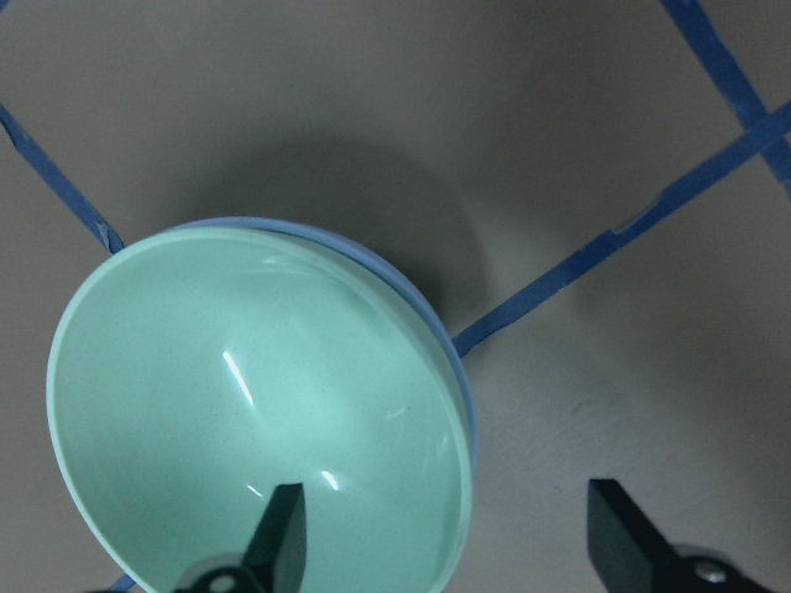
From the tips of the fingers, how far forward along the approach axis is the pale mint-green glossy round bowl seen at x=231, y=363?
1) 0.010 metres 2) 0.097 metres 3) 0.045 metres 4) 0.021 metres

2)

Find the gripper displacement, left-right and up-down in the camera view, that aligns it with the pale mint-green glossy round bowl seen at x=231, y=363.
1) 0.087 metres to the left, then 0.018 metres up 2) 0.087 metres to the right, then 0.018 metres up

1)

